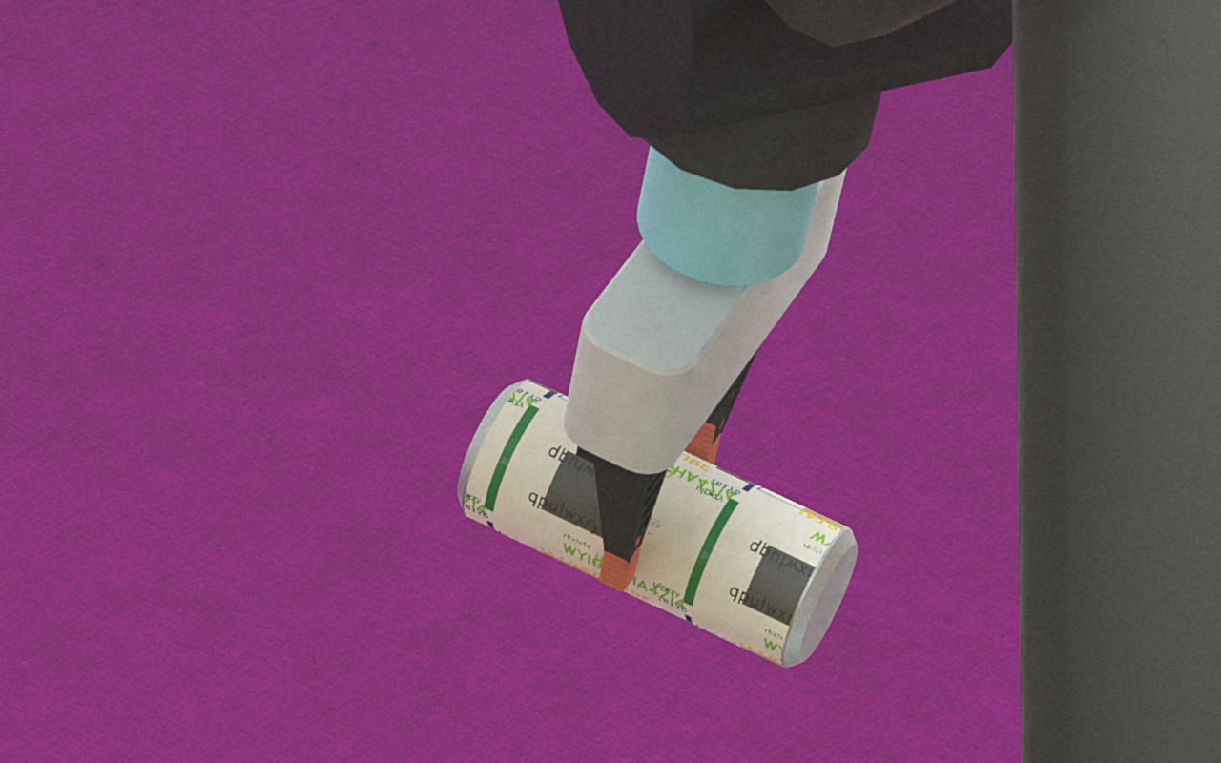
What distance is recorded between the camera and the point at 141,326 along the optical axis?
12.713 feet

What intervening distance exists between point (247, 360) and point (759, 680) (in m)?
0.586

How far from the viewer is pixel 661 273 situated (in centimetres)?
156.3

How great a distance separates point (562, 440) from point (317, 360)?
2179 mm

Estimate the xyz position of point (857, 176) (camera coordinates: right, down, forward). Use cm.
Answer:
(21.0, -17.4, 410.1)

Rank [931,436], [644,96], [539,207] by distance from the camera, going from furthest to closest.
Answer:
[539,207], [931,436], [644,96]

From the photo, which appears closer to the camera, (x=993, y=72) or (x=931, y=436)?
(x=931, y=436)

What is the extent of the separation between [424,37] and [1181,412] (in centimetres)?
306.2

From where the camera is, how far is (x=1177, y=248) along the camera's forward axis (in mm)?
1260

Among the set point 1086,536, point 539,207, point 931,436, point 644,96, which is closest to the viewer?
point 1086,536

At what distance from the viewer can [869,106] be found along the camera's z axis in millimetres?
1514

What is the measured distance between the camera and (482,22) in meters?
4.335

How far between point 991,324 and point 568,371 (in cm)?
35.1

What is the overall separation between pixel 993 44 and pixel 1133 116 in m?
0.244

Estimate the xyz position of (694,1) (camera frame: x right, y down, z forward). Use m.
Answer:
(0.025, -0.112, 1.424)

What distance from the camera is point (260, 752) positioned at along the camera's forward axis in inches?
133.23

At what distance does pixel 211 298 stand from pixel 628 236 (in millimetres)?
356

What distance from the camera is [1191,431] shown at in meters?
1.281

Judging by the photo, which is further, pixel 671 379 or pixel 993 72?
pixel 993 72

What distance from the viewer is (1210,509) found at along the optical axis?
1.292 meters

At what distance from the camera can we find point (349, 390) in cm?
379.6

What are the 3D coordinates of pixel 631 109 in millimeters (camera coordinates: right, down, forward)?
(7, -84, 1482)
